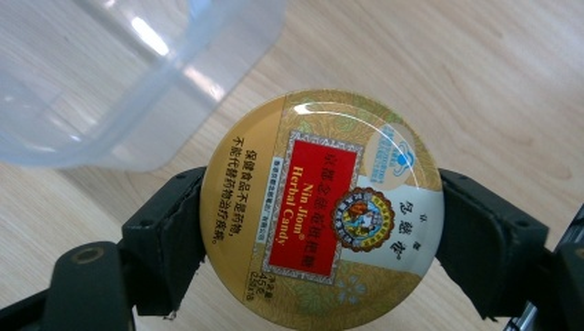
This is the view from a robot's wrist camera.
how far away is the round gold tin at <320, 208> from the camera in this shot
7.8cm, roughly.
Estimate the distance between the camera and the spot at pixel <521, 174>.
That's 24.4cm.
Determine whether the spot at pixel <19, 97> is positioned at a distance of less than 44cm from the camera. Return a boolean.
true
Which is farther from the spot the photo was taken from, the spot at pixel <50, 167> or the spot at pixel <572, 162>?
I'd go with the spot at pixel <572, 162>.
